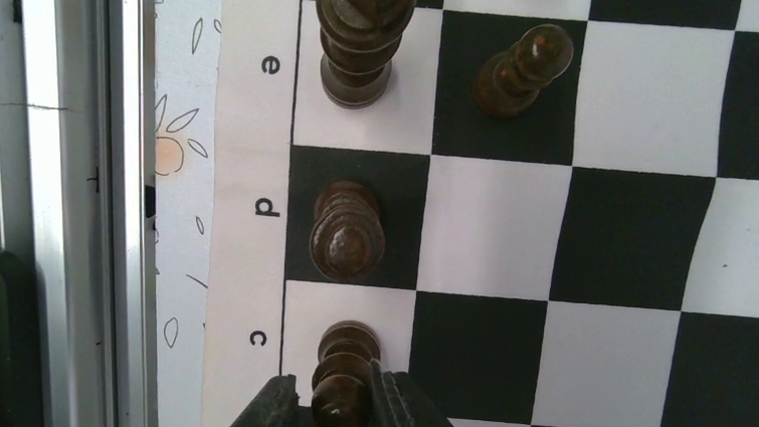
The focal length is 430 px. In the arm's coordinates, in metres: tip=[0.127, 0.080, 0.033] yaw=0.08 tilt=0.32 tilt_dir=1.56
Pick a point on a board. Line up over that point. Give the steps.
Board: pixel (556, 298)
Where the gripper would land: (343, 398)
Error right in the picture ≈ 0.059 m
Error up in the picture ≈ 0.015 m
Picture right, in the arm's axes = (cos(yaw), sin(yaw)) = (cos(0.08), sin(0.08)) = (0.997, 0.080)
Picture up, in the arm's axes = (-sin(yaw), cos(yaw)) = (-0.080, 0.997)
Move = error right × picture right + error up × picture up = 0.059 × (0.997, 0.080) + 0.015 × (-0.080, 0.997) = (0.058, 0.020) m
New position = tip + move = (0.127, 0.080) + (0.058, 0.020) = (0.185, 0.100) m
Length of the move = √(0.058² + 0.020²) = 0.061 m
Lined up before moving (within 0.02 m)? 0.061 ≥ 0.02, so no
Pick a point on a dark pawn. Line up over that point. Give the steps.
Dark pawn: pixel (523, 69)
Where the gripper would land: (343, 398)
Error right in the picture ≈ 0.038 m
Error up in the picture ≈ 0.070 m
Picture right, in the arm's axes = (cos(yaw), sin(yaw)) = (cos(0.08), sin(0.08)) = (0.997, 0.080)
Picture up, in the arm's axes = (-sin(yaw), cos(yaw)) = (-0.080, 0.997)
Move = error right × picture right + error up × picture up = 0.038 × (0.997, 0.080) + 0.070 × (-0.080, 0.997) = (0.032, 0.073) m
New position = tip + move = (0.127, 0.080) + (0.032, 0.073) = (0.159, 0.153) m
Length of the move = √(0.032² + 0.073²) = 0.080 m
Lined up before moving (within 0.02 m)? 0.080 ≥ 0.02, so no
